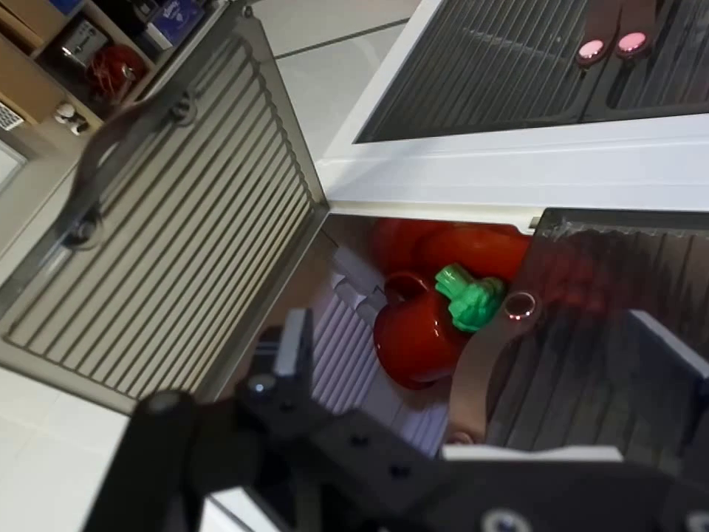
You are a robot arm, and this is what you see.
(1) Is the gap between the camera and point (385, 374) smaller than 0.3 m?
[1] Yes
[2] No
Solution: 2
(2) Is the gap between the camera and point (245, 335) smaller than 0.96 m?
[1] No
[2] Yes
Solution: 2
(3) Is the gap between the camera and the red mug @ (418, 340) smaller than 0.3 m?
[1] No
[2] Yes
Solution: 1
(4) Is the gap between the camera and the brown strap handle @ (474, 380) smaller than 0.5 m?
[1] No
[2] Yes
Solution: 2
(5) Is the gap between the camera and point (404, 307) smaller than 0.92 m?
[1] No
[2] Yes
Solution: 2
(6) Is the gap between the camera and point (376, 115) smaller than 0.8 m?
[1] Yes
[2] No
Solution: 1
